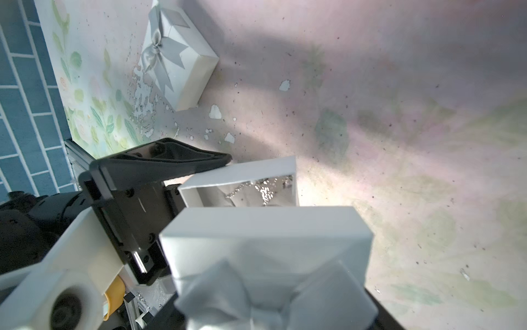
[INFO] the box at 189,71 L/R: Left.
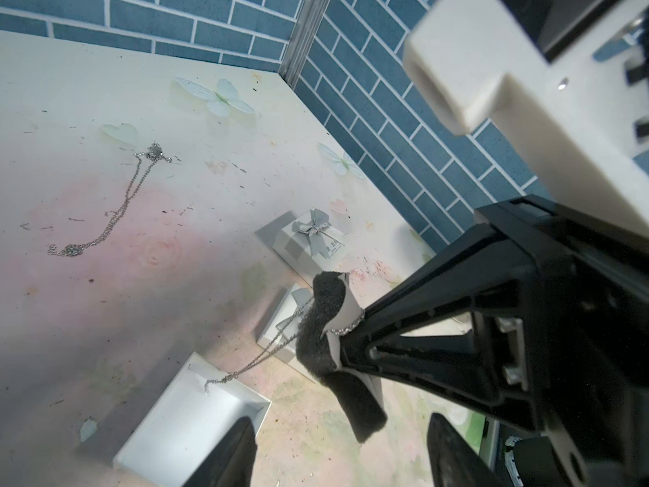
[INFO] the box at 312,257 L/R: Left.
